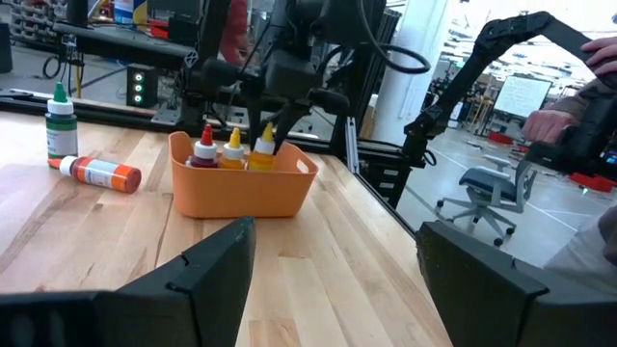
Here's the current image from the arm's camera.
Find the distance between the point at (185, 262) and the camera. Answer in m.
0.069 m

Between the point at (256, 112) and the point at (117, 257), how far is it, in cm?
23.6 cm

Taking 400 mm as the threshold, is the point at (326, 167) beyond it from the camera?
Yes

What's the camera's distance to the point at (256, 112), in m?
0.415 m

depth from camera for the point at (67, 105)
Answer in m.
0.445 m

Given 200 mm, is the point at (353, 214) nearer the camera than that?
No

